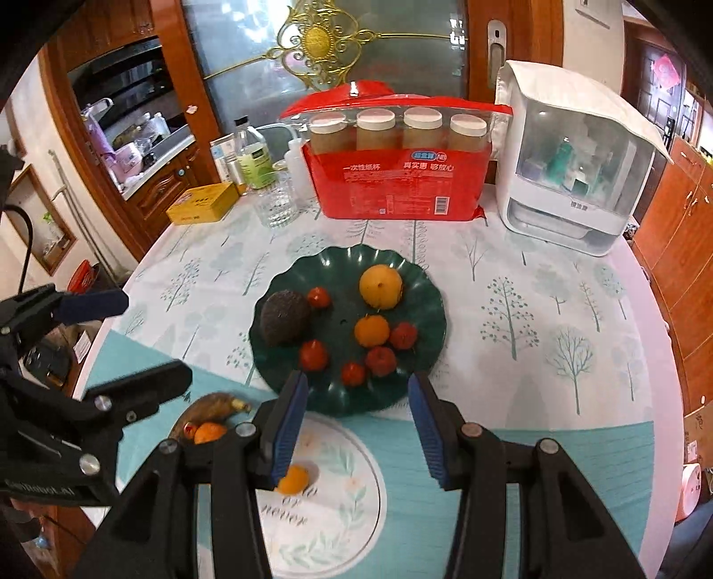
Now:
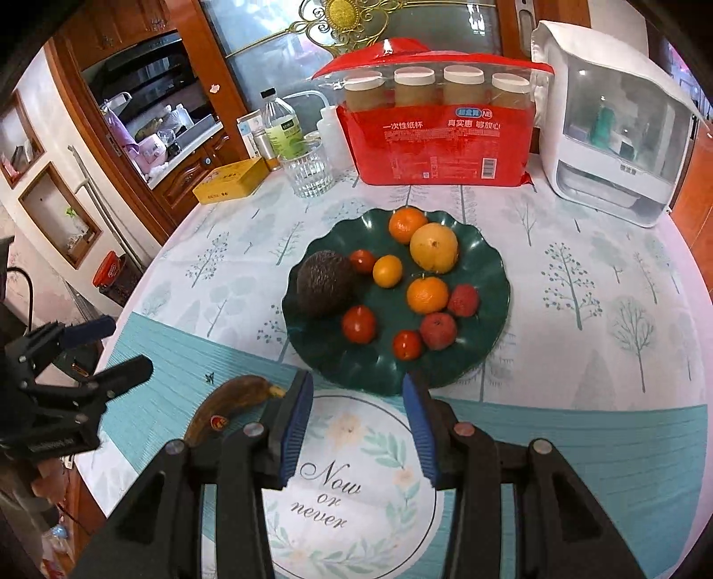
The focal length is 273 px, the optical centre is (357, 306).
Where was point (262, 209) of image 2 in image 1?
[231, 236]
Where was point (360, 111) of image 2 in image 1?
[322, 153]
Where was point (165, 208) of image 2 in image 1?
[139, 220]
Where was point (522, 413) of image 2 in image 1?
hidden
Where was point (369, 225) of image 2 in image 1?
[326, 263]
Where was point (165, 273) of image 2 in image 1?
[142, 294]
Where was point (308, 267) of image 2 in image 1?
[271, 303]
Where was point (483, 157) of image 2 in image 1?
[436, 195]
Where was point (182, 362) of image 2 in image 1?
hidden
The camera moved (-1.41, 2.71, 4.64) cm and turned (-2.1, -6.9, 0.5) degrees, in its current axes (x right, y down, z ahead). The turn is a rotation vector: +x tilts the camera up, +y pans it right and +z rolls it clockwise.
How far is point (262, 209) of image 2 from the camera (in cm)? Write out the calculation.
In image 1: (231, 236)
Lens distortion: too large to triangulate
Estimated depth ≈ 47.4 cm
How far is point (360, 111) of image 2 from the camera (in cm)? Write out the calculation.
In image 1: (322, 153)
Lens distortion: too large to triangulate
Estimated depth ≈ 30.0 cm
